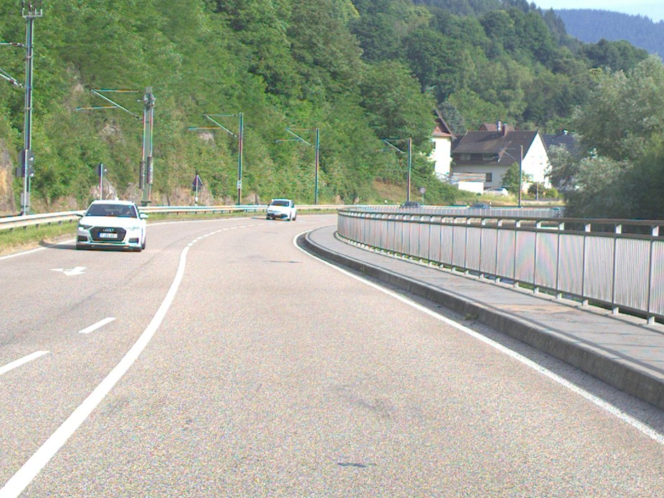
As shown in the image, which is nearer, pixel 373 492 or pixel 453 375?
pixel 373 492

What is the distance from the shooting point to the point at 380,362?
18.2 meters

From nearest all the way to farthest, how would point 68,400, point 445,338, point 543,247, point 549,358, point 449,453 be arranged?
point 449,453 < point 68,400 < point 549,358 < point 445,338 < point 543,247

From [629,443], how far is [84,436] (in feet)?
10.8

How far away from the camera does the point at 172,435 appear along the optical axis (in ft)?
41.9

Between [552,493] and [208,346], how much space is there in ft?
31.3

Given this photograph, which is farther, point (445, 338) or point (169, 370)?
point (445, 338)

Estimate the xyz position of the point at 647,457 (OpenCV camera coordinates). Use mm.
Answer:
(1803, 1183, 11973)

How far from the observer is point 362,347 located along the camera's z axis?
20.0 metres

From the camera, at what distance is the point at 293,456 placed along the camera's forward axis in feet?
38.9

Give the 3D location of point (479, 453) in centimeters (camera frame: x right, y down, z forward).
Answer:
(85, 118, 1212)

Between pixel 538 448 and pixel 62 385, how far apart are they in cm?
462

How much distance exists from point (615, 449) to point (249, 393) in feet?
12.4

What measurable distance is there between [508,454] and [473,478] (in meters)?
0.97

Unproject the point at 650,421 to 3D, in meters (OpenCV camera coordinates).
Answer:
(2.11, 1.14, 13.89)

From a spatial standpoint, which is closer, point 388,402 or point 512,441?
point 512,441

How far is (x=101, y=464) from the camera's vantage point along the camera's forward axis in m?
11.4

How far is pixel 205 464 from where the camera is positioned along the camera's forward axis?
37.5 ft

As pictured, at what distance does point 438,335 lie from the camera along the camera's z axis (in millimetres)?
21789

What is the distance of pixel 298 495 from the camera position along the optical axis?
33.5 ft

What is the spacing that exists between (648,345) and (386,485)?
26.2 ft

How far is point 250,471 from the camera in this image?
11.2 metres

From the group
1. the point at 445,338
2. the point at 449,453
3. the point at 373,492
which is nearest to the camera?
the point at 373,492
